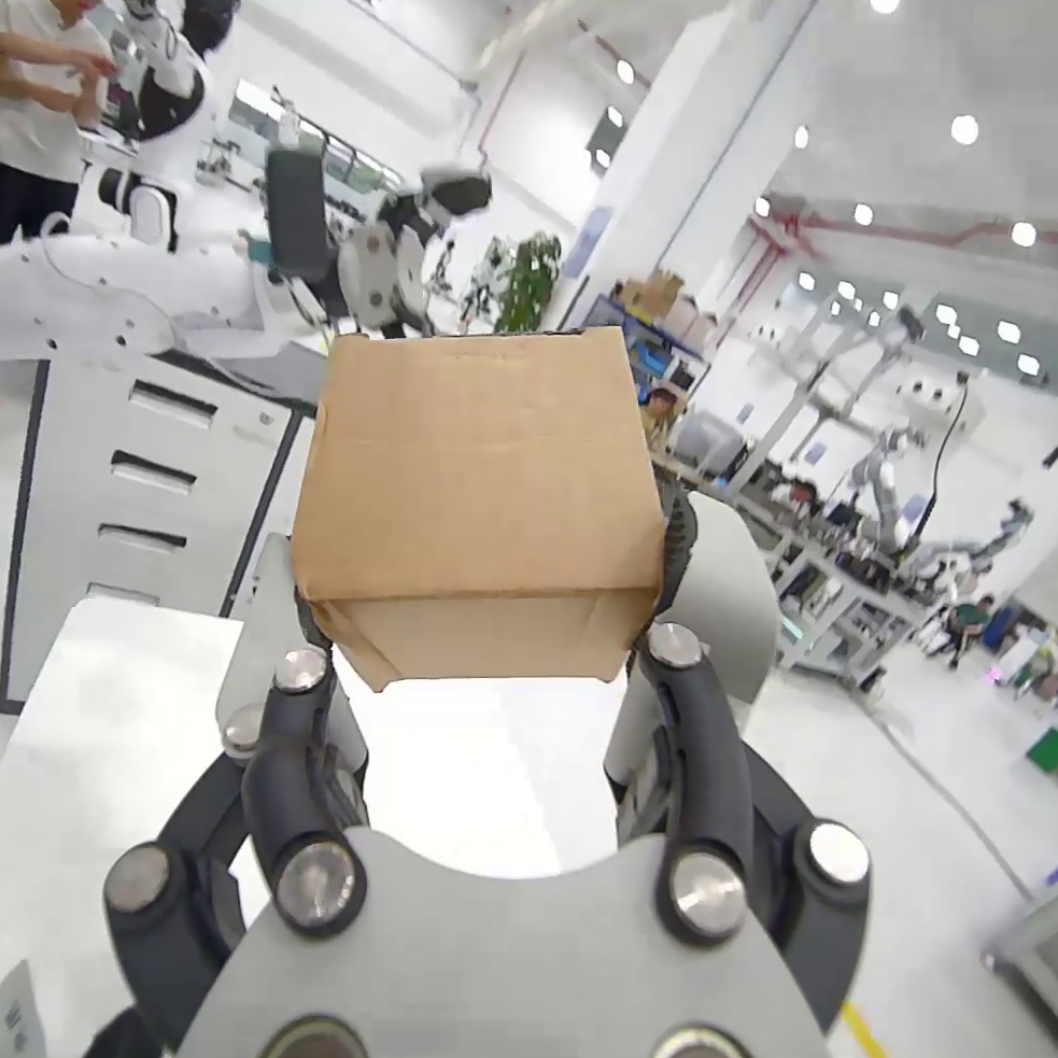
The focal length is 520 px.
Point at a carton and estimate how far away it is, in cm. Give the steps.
Pixel: (471, 473)
Endpoints: (296, 517), (659, 503)
Size in the image = sqrt((659 - 296)^2 + (517 - 503)^2) = 363 px
Physical size: about 7.3 cm
Distance from the camera = focal length * physical size / size in the image = 520 * 7.3 / 363 = 10.5 cm
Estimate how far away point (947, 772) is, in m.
3.563
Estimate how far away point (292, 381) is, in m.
0.947
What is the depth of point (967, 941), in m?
2.056
